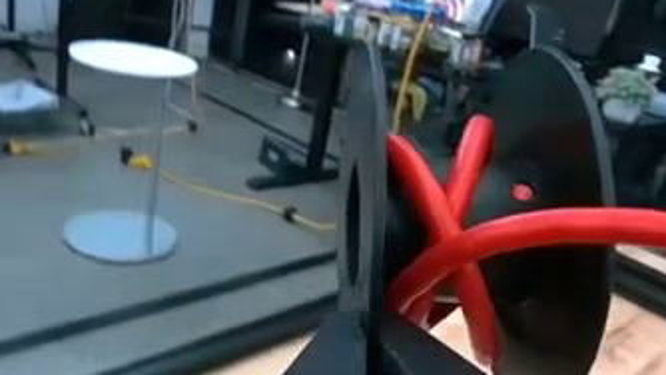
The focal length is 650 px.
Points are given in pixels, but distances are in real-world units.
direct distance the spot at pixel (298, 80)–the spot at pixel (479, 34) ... 2.44 meters
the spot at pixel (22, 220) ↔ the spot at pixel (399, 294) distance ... 2.47 meters
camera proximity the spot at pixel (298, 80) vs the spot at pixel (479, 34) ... the spot at pixel (479, 34)
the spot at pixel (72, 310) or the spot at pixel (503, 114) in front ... the spot at pixel (503, 114)
